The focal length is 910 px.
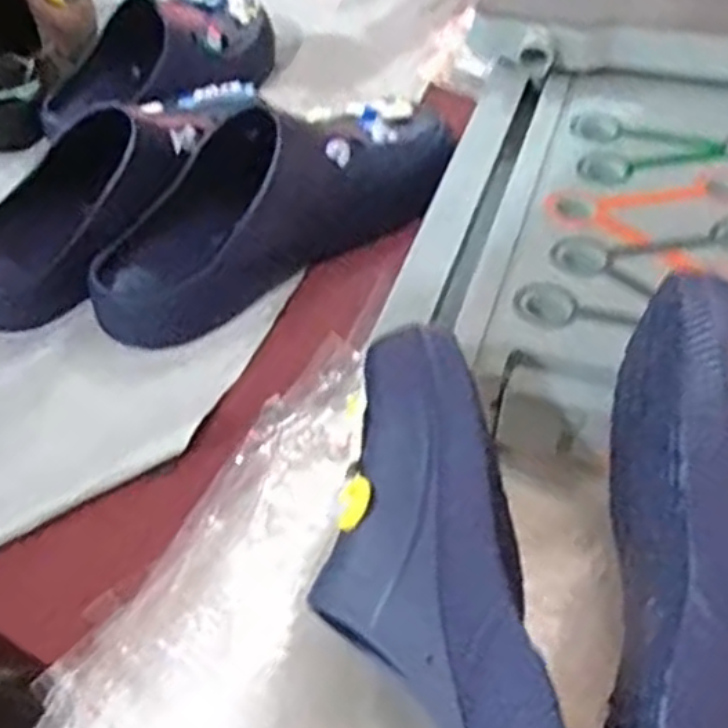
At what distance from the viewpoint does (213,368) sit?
63.5 cm

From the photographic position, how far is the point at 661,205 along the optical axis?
25.31 inches

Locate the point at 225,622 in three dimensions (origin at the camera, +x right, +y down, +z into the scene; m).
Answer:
(-0.068, 0.127, 0.434)

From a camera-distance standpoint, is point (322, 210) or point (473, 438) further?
point (322, 210)

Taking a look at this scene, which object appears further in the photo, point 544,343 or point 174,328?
point 174,328

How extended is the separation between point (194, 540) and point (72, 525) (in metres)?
0.099

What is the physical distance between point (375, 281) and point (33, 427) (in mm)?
262

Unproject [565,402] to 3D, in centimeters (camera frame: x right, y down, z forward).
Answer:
(11.6, 2.4, 53.6)

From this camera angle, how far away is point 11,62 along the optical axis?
824mm

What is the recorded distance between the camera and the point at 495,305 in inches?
22.48

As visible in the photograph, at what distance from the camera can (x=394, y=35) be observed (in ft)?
3.269

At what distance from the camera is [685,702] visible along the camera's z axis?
335mm

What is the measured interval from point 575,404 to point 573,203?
0.584 ft

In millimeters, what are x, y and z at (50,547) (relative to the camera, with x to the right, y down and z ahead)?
(-191, 112, 531)

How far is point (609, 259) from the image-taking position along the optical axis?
608mm

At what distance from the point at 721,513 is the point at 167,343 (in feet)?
1.363

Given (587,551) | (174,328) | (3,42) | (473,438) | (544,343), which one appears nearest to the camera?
(473,438)

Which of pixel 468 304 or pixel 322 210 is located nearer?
pixel 468 304

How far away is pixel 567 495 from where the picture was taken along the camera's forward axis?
1.732 ft

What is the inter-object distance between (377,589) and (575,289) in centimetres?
27.2

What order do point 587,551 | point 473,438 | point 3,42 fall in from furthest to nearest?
point 3,42 > point 587,551 > point 473,438

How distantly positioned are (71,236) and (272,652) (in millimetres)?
374

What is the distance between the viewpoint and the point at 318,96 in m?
0.931
